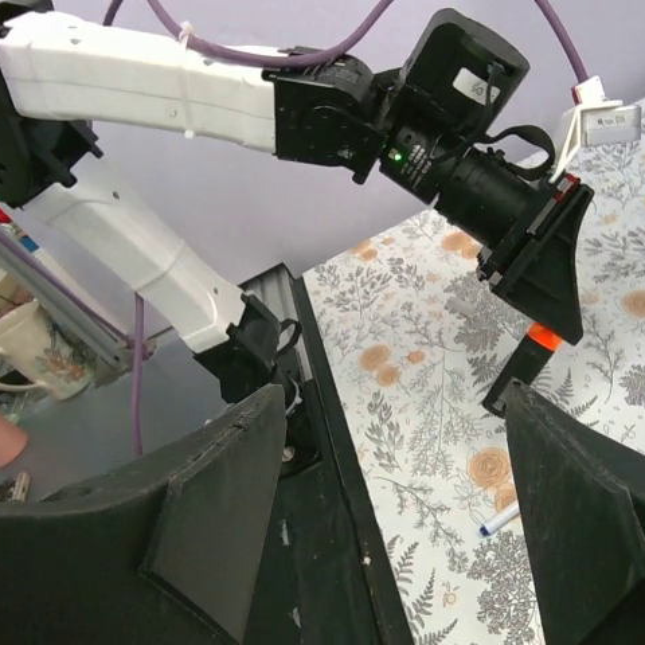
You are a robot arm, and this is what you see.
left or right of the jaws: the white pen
Right.
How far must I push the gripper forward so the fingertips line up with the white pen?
Around 0.074 metres.
